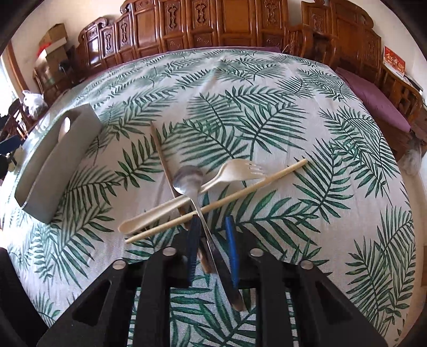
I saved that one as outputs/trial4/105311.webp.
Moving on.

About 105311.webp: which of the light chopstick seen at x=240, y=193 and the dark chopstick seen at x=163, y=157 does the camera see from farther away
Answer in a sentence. In terms of distance to the camera, between the light chopstick seen at x=240, y=193 and the dark chopstick seen at x=163, y=157 the larger belongs to the dark chopstick.
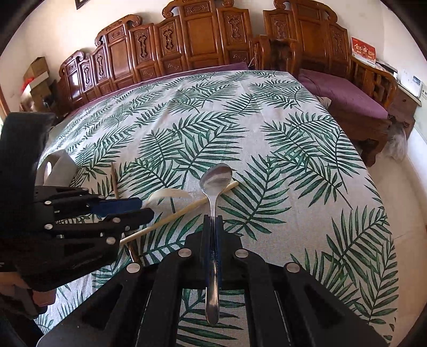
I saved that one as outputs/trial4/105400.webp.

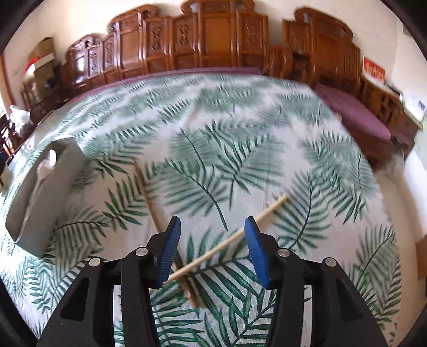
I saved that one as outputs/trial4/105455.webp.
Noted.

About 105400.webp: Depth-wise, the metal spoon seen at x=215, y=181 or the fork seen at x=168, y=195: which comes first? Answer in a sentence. Of the fork seen at x=168, y=195 and the metal spoon seen at x=215, y=181, the one nearer the lens is the metal spoon.
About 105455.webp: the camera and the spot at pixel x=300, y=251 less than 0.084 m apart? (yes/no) no
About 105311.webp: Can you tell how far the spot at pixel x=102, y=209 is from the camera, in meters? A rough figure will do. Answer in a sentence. The spot at pixel x=102, y=209 is at a depth of 0.15 m.
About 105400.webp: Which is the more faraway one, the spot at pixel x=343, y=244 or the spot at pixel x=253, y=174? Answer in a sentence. From the camera's viewpoint, the farther of the spot at pixel x=343, y=244 and the spot at pixel x=253, y=174 is the spot at pixel x=253, y=174.
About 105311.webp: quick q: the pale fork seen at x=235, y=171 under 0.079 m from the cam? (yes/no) no
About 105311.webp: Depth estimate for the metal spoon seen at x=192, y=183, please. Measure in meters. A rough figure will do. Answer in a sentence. The metal spoon seen at x=192, y=183 appears at a camera distance of 0.14 m.
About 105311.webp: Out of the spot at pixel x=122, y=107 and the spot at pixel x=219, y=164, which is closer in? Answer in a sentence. Between the spot at pixel x=219, y=164 and the spot at pixel x=122, y=107, the nearer to the camera turns out to be the spot at pixel x=219, y=164.
